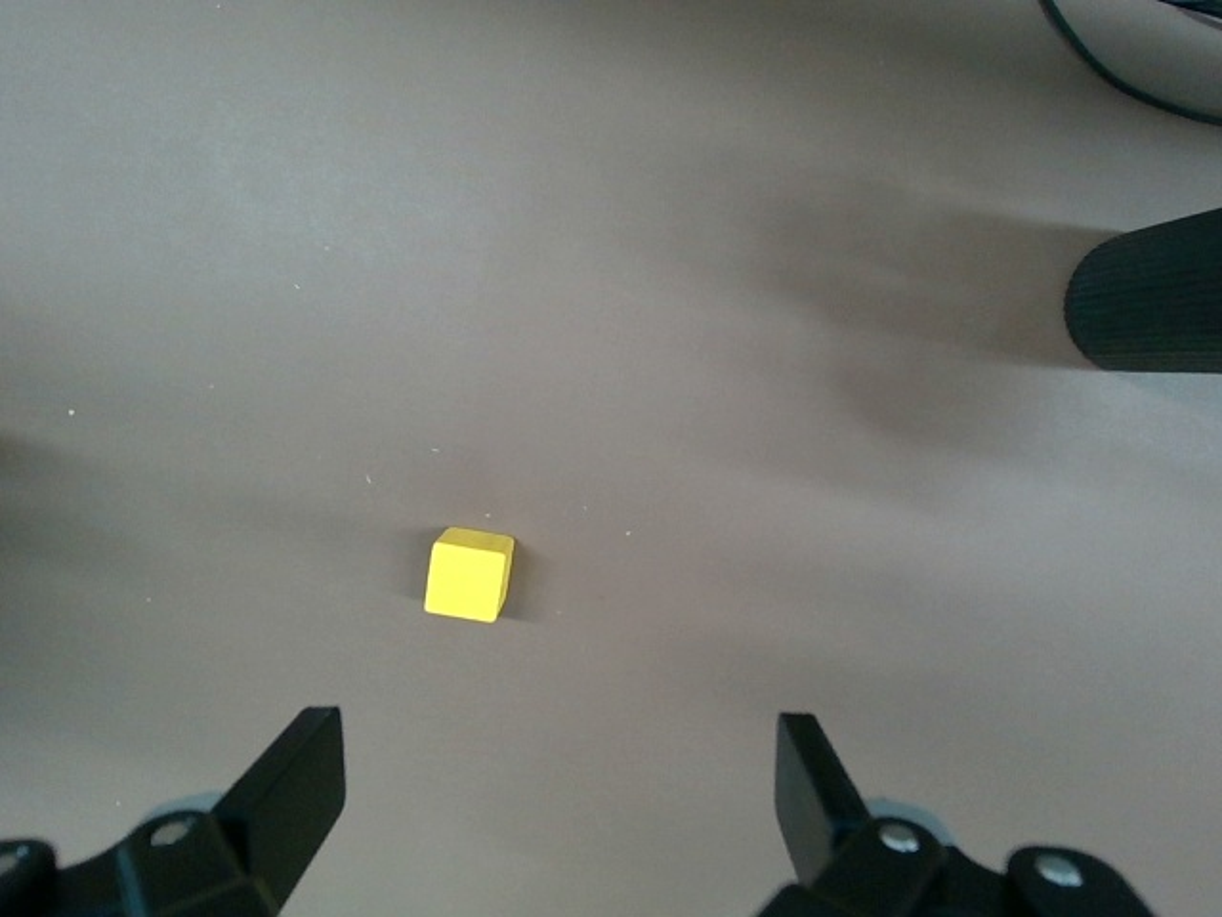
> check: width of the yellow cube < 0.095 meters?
Yes.
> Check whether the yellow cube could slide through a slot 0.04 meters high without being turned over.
No.
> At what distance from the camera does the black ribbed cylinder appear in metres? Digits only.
0.419
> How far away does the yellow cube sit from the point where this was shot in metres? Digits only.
0.497
